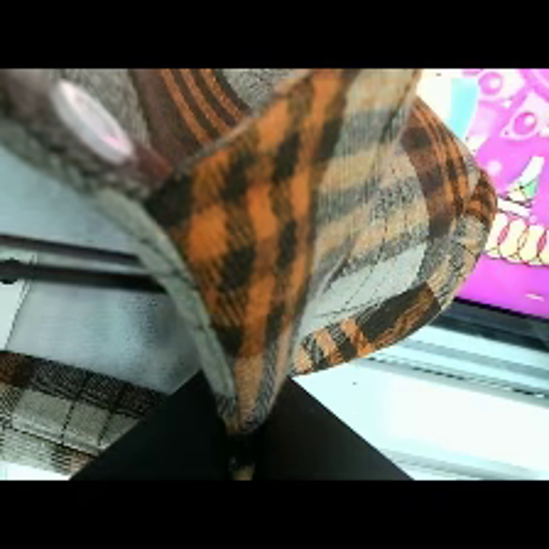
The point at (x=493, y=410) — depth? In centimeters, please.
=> approx. 45.8 cm
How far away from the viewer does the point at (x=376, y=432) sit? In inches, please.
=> approx. 18.5 in
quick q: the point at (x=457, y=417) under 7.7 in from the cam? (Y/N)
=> N
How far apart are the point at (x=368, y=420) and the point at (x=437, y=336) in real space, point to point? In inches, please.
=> approx. 3.5 in
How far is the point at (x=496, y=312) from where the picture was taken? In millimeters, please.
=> approx. 425 mm
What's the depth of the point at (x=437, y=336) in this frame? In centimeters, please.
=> approx. 43.5 cm
